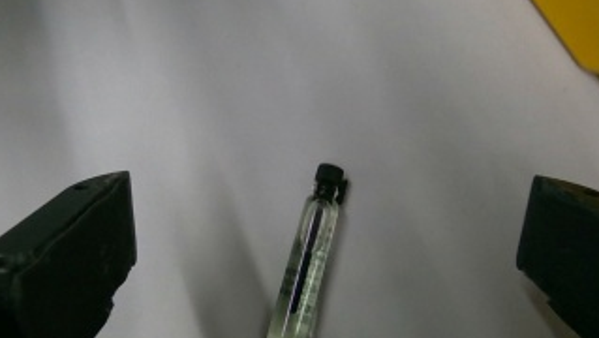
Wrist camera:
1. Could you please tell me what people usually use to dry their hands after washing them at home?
A towel
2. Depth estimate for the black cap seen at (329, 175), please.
12.2 centimetres.
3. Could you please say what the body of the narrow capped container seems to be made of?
It seems to be made of clear glass or plastic.
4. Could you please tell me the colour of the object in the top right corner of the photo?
Yellow
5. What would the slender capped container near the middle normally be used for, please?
Holding a small amount of liquid
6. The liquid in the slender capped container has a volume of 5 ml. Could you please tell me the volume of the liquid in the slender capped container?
5 ml
